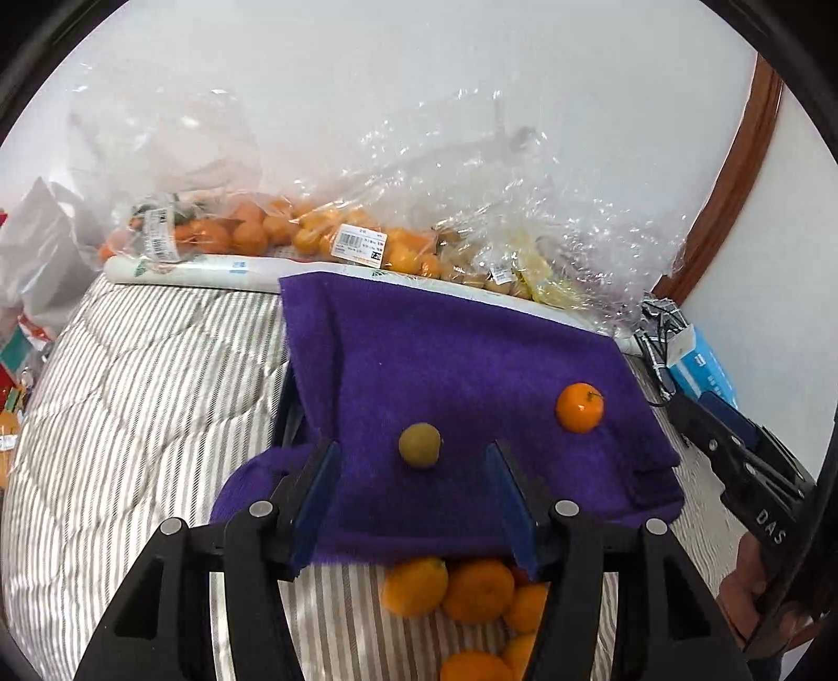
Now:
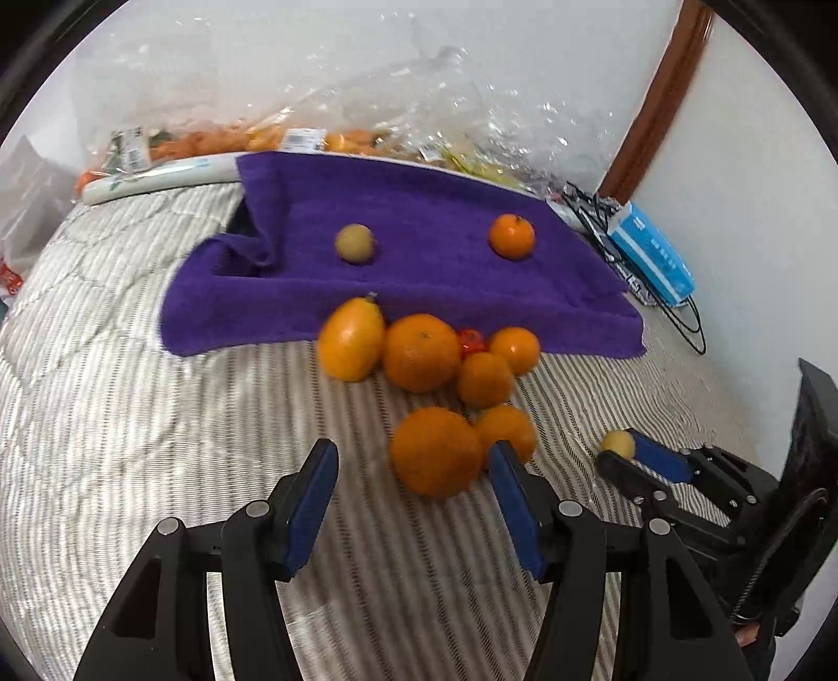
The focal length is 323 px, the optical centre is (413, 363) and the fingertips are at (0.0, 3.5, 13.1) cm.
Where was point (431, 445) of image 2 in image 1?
out of view
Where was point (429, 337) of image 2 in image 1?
[489, 590]
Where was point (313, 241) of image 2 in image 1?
[373, 425]
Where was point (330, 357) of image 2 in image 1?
[395, 605]
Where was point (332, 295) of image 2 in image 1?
[400, 554]
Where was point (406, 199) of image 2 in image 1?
[472, 345]
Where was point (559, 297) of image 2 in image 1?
[617, 485]
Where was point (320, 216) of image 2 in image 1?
[378, 379]
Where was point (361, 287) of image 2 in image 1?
[430, 547]
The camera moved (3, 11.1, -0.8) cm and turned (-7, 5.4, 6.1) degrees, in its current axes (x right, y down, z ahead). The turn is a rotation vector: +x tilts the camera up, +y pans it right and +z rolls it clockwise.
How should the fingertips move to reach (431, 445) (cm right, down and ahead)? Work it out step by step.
In image 1: out of view, so can't triangulate
Depth by eye ~ 12.4 cm
Right of the camera = (x - centre x) * depth / focal length = (431 - 413) * 12.4 / 323 = 0.7 cm
Down from the camera = (y - centre y) * depth / focal length = (445 - 363) * 12.4 / 323 = 3.1 cm
From the fingertips = (right, down, depth) - fingertips = (0.7, 3.1, 12.4) - (0.0, 3.5, 13.1) = (0.7, -0.4, -0.7) cm
Between the fingers? yes
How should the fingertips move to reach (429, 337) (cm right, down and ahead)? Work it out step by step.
In image 1: (489, 590)
Lens distortion: too large to triangulate
Depth by eye ~ 16.1 cm
Right of the camera = (x - centre x) * depth / focal length = (429 - 413) * 16.1 / 323 = 0.8 cm
Down from the camera = (y - centre y) * depth / focal length = (337 - 363) * 16.1 / 323 = -1.3 cm
From the fingertips = (right, down, depth) - fingertips = (0.8, -1.3, 16.1) - (0.0, 3.5, 13.1) = (0.8, -4.8, 3.0) cm
Between the fingers? no
